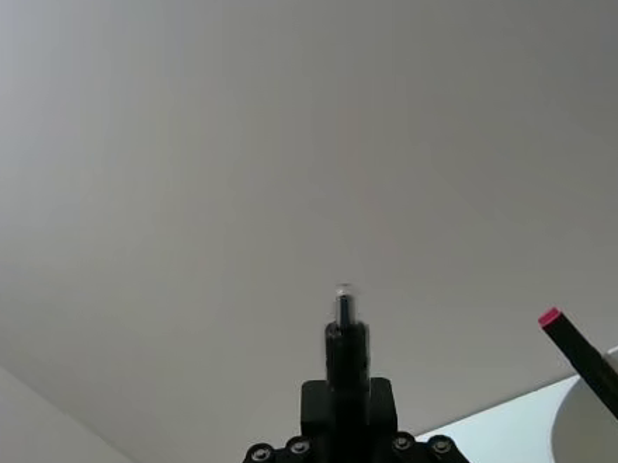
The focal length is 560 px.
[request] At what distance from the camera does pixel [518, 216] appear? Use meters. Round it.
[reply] That's 0.39 meters.
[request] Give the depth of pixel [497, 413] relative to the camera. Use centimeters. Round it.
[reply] It's roughly 50 centimeters from the lens.
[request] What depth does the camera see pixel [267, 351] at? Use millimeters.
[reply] The camera is 586 millimeters from pixel [267, 351].
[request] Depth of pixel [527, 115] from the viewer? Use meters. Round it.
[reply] Maybe 0.35 meters.
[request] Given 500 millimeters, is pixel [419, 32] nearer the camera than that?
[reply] Yes.
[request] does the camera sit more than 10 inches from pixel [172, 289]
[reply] Yes.
